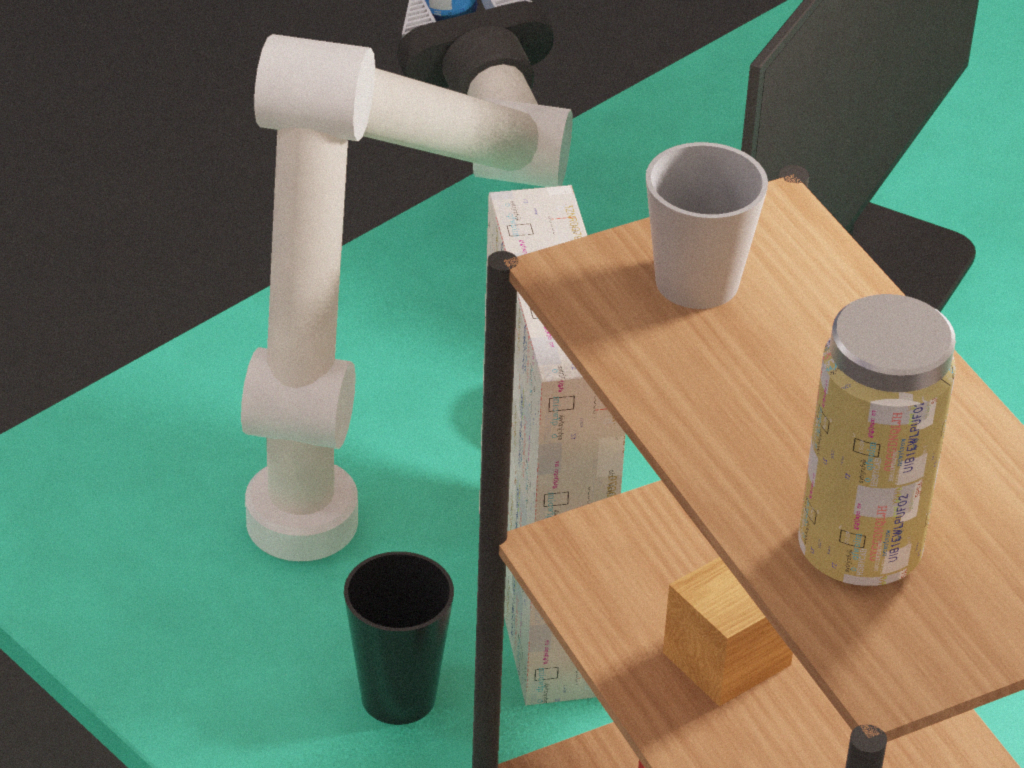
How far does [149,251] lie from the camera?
384.9 cm

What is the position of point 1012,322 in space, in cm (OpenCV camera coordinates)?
(41.5, -5.1, 235.8)

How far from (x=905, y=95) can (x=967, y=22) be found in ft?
0.475

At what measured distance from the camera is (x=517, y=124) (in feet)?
7.316

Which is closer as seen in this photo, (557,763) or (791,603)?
(791,603)

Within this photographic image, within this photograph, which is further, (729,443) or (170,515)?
(170,515)

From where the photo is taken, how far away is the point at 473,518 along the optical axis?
216.8 cm

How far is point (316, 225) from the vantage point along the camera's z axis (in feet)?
6.508

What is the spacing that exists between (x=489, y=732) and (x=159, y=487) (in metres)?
0.389

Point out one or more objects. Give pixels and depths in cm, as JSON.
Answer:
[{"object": "block", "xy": [720, 634], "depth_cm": 168.3}]

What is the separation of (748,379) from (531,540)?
273 mm

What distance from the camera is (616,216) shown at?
2446 millimetres

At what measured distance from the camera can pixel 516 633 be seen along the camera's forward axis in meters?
2.038

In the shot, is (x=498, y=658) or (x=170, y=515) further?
(x=170, y=515)

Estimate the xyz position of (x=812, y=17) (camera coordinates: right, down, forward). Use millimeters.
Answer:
(214, -261, 2025)

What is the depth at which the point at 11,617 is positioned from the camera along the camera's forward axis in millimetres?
2078

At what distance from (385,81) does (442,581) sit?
0.356 m

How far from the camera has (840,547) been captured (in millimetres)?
1458
